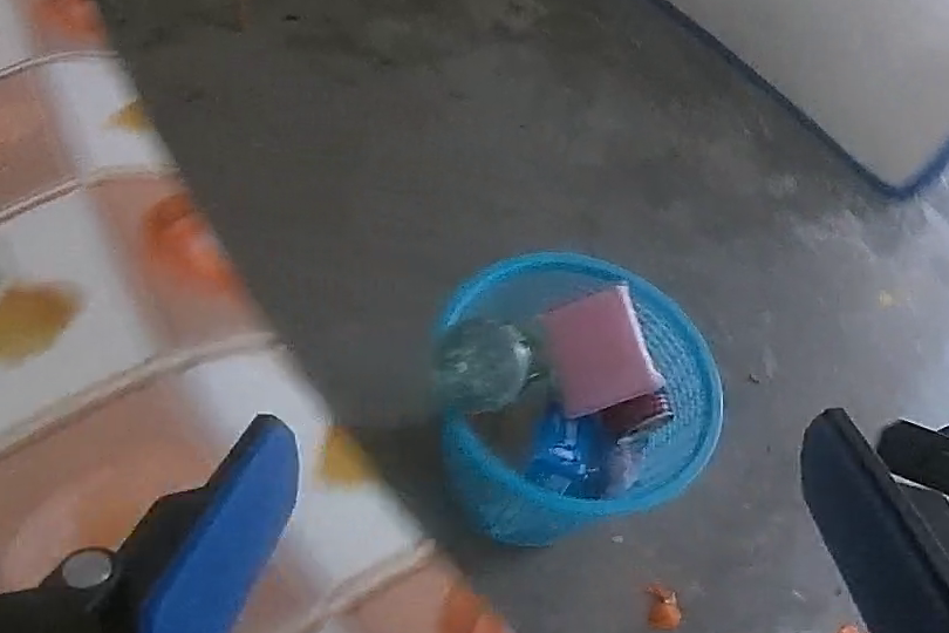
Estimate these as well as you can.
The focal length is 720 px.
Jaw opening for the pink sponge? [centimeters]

About 8.4 cm, judging by the image.

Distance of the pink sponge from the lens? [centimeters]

61.9 cm.

